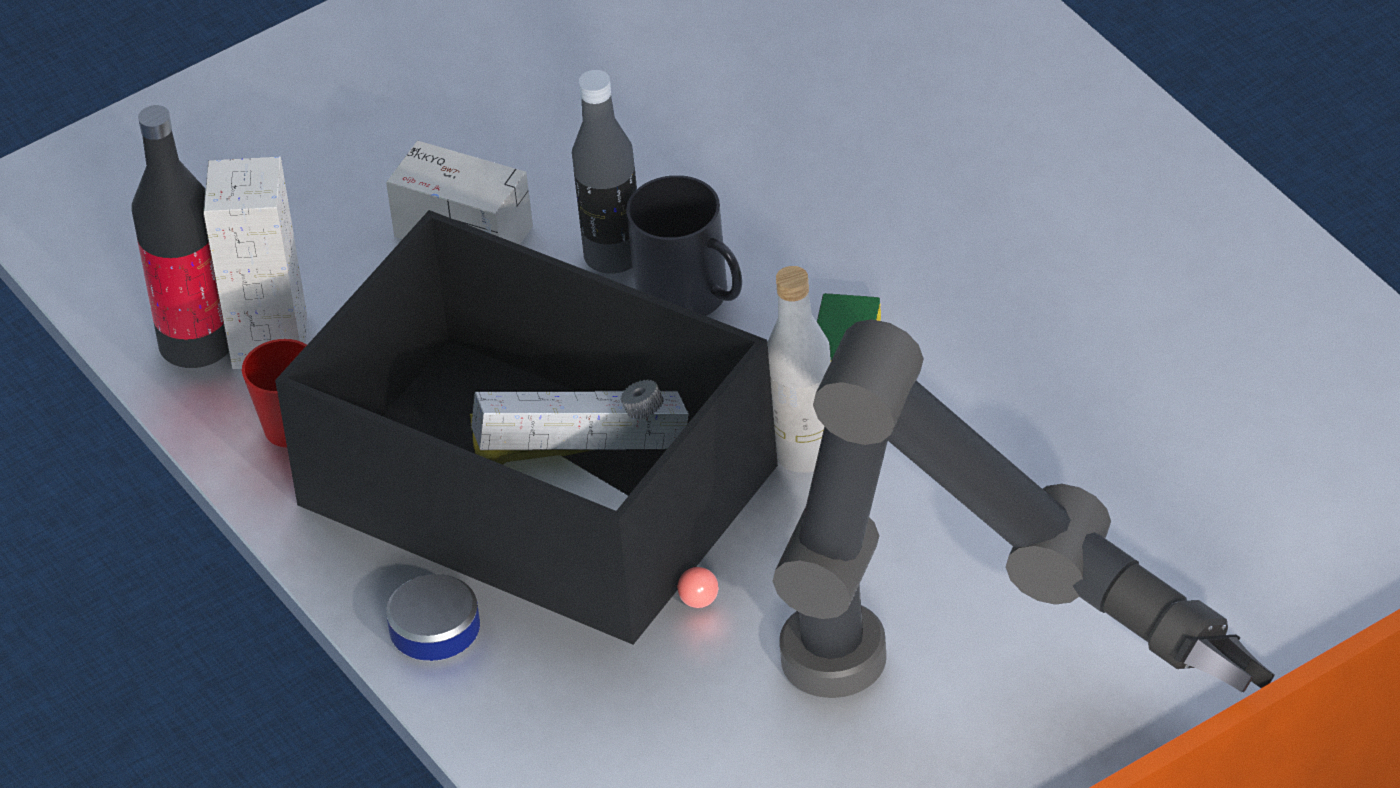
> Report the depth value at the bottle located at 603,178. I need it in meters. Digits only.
5.32
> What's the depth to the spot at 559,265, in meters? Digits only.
5.17
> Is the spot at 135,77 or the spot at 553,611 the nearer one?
spot at 553,611
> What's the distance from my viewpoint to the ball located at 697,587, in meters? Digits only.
5.06
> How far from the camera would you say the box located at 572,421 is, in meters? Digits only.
5.11
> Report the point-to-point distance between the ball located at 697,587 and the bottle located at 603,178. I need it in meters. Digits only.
0.48
